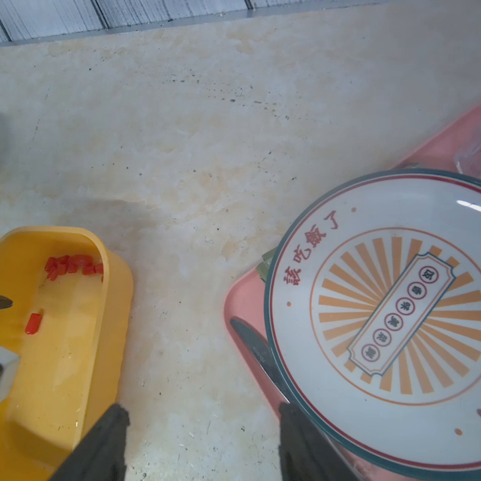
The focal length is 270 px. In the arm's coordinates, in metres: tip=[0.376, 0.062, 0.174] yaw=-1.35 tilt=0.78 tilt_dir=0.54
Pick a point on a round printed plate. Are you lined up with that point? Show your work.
Round printed plate: pixel (430, 293)
Where the gripper would land if it went straight down: (258, 364)
Offset right in the picture ≈ 0.134 m
Offset up in the picture ≈ 0.053 m
Picture right, in the arm's axes = (cos(yaw), sin(yaw)) = (cos(-1.35), sin(-1.35)) = (0.219, -0.976)
Picture up, in the arm's axes = (-sin(yaw), cos(yaw)) = (0.976, 0.219)
Move = offset right × picture right + offset up × picture up = 0.134 × (0.219, -0.976) + 0.053 × (0.976, 0.219) = (0.081, -0.119) m
Target = tip + move = (0.376, 0.062) + (0.081, -0.119) = (0.457, -0.057) m
Length of the move = √(0.081² + (-0.119)²) = 0.144 m
Lined up (within 0.02 m)? 0.144 ≥ 0.02, so no
